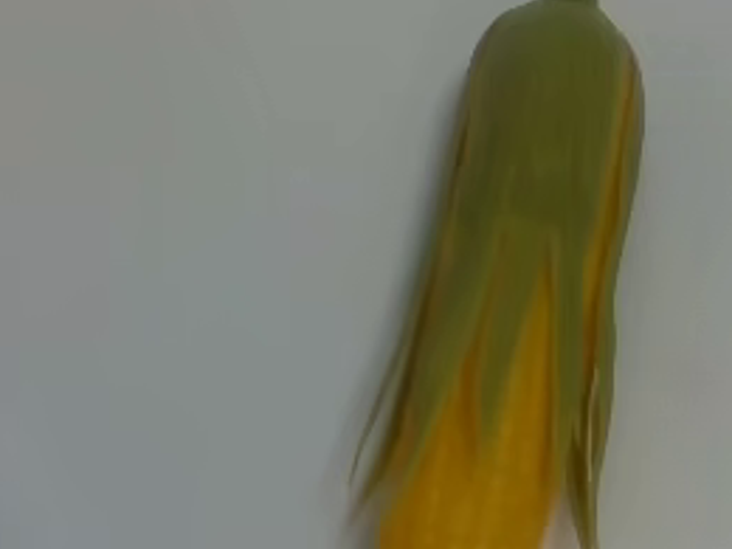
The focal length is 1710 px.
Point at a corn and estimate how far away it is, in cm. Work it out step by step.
Location: (499, 378)
Opposite edges: (409, 315), (611, 333)
Span in the image = √((611 − 409)² + (333 − 315)²) = 203 px
True span ≈ 4.9 cm
Distance = focal length × true span ÷ span in the image = 1710 × 4.9 ÷ 203 = 41.3 cm
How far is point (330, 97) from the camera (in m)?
0.496
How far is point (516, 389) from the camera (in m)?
0.383
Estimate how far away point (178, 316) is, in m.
0.455
